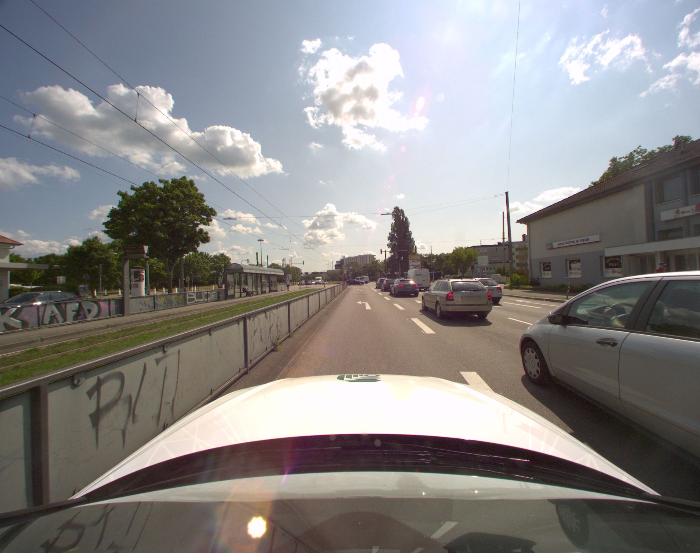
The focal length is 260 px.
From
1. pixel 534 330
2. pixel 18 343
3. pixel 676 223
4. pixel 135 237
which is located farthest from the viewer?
pixel 135 237

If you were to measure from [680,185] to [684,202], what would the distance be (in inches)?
36.0

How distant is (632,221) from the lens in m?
16.2

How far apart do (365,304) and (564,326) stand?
12136 mm

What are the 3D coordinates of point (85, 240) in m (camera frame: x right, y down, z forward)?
(-40.22, -5.03, 39.07)

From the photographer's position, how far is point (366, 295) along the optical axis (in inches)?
868

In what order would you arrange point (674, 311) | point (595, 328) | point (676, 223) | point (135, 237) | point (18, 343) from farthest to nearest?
point (135, 237) > point (676, 223) > point (18, 343) > point (595, 328) > point (674, 311)

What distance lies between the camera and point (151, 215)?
25.3 meters

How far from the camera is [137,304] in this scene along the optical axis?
528 inches

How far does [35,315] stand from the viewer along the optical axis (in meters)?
9.13

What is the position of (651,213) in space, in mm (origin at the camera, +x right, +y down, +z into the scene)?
(17073, -3498, 15089)

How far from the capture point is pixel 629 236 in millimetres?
16396

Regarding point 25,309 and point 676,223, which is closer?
point 25,309

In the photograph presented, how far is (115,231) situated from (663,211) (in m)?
39.7

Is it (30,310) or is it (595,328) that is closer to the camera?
(595,328)

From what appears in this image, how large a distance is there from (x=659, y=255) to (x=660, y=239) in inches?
56.3

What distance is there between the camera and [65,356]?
238 inches

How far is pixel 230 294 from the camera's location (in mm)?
23229

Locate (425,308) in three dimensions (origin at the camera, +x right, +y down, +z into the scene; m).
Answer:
(3.25, 1.53, 12.06)

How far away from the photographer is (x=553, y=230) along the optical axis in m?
22.6

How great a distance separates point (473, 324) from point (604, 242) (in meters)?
17.1

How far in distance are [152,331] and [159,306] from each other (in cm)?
748
